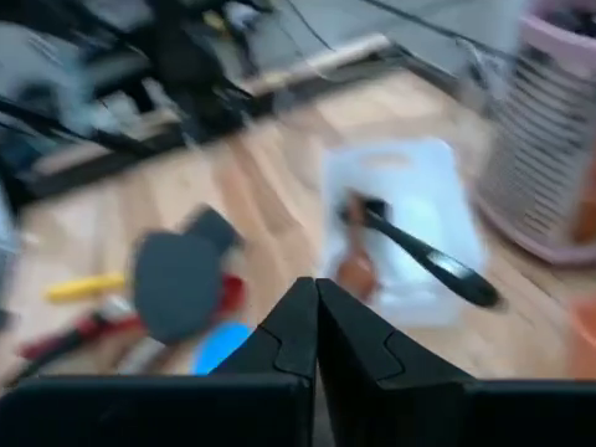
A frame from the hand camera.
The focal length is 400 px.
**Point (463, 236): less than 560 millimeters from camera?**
yes

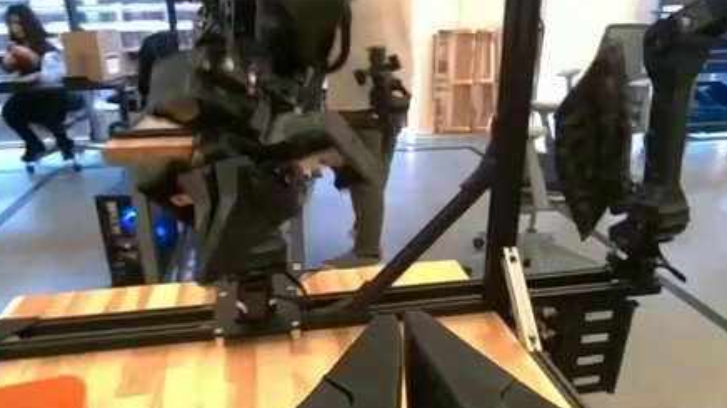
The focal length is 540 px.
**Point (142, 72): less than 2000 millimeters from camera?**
no

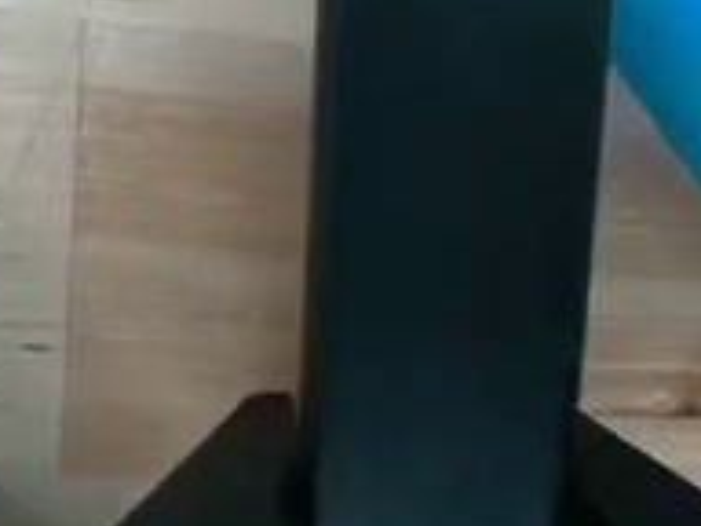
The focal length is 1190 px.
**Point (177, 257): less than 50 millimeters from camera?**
no

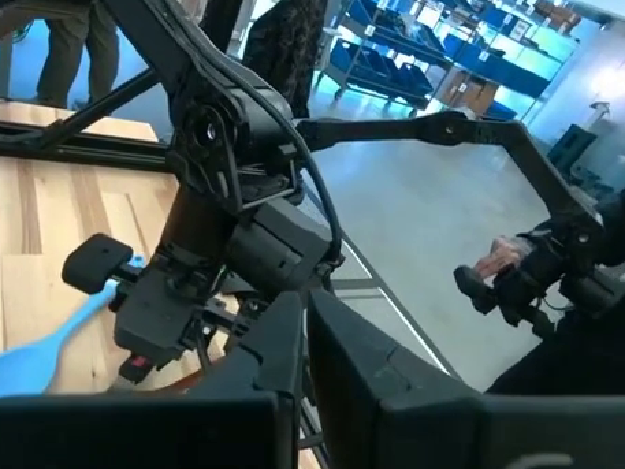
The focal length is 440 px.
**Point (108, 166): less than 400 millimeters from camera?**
no

